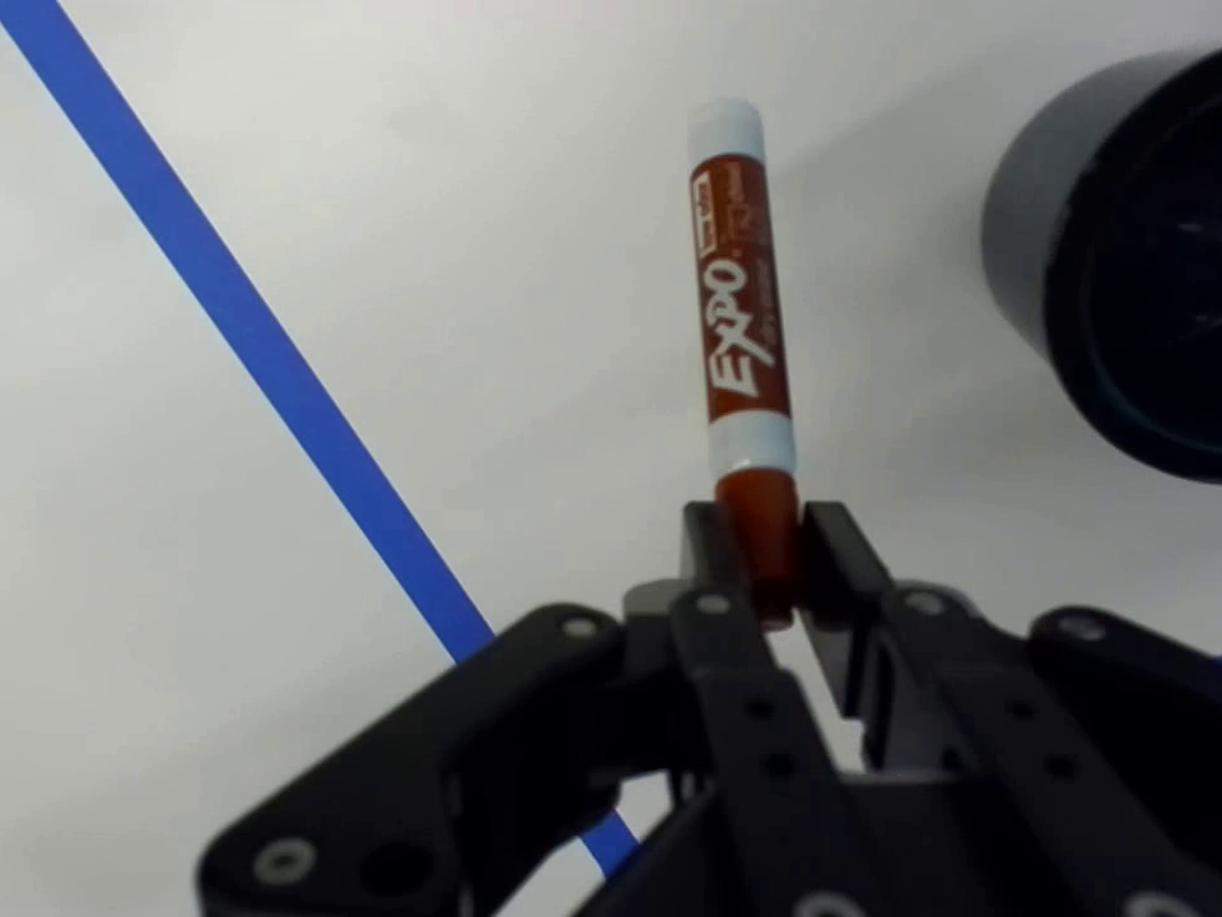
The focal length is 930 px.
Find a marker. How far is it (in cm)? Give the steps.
Position in the image: (741, 322)
Edge pixels: (704, 368), (784, 360)
Apparent span = √((784 − 704)² + (368 − 360)²) = 80 px
True span ≈ 1.6 cm
Distance from the camera = focal length × true span / apparent span = 930 × 1.6 / 80 = 18.6 cm
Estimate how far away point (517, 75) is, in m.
0.303
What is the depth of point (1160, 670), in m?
0.111
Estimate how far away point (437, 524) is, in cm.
37.5
